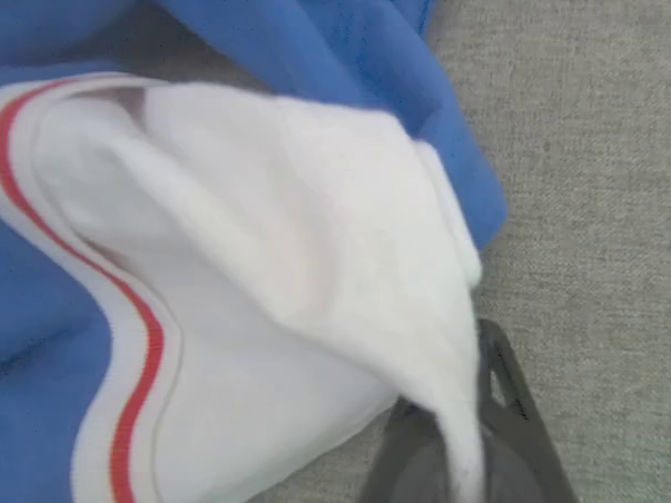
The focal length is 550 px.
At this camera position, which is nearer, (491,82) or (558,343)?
(558,343)

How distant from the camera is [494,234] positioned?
120mm

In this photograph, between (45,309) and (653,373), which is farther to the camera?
(45,309)

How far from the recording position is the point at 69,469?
0.130m

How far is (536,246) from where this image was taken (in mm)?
118

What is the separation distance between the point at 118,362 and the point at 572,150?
115 millimetres

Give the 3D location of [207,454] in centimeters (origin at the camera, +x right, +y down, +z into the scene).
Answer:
(-2.7, 4.4, 12.3)

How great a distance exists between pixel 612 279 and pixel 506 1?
0.076 meters

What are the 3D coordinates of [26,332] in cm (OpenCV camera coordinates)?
(-6.8, 1.8, 13.6)

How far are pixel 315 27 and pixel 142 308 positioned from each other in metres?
0.078

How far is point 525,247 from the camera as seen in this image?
11.9cm

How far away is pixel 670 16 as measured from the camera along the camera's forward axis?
0.397ft

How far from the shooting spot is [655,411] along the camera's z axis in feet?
0.333

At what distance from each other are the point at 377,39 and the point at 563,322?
78 mm

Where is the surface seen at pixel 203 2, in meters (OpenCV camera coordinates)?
(-0.032, -0.062, 0.148)

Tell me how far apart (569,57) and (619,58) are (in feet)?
0.038

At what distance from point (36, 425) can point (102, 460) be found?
2.0cm

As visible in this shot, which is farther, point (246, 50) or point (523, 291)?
point (246, 50)

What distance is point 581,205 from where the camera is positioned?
11.7cm

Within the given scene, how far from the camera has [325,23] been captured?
0.454ft

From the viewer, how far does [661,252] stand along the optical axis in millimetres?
109
